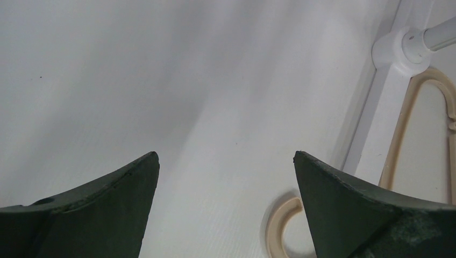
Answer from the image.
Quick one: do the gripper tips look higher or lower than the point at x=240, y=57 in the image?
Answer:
Lower.
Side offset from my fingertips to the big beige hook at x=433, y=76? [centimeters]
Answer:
Right by 25.7 centimeters.
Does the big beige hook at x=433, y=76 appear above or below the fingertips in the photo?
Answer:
Above.
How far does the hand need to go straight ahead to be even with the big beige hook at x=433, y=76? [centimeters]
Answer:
Roughly 15.2 centimeters.
